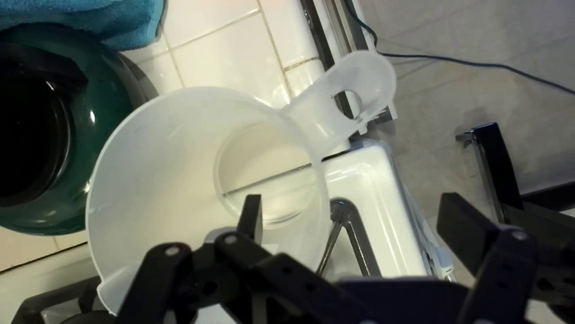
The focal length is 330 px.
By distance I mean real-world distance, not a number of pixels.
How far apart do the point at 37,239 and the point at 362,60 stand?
17.94 inches

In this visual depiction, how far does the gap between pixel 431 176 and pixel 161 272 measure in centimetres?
128.0

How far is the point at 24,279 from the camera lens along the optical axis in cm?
42.8

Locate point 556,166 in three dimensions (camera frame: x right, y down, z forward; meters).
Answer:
(0.955, 0.008, 1.180)

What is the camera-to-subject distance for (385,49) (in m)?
1.23

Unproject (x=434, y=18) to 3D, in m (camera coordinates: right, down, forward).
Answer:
(0.523, -0.528, 1.195)

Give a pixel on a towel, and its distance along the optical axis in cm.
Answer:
(99,20), 32.8 cm

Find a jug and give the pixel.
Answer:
(175, 180)

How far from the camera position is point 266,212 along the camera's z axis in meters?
0.37

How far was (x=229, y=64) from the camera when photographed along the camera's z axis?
1.179 ft

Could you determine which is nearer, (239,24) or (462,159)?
(239,24)

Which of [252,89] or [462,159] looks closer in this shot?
[252,89]

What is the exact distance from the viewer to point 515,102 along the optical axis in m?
1.18

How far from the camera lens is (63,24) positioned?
31.6cm

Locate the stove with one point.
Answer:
[368,180]

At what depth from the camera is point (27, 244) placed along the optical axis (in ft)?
1.35

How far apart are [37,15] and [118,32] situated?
0.227ft

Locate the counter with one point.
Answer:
(224, 49)

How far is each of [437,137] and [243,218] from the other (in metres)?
1.24

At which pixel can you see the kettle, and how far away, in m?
(76, 135), 0.295 m

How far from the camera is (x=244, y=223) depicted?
12.8 centimetres

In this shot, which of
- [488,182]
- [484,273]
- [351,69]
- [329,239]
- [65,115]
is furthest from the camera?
[488,182]
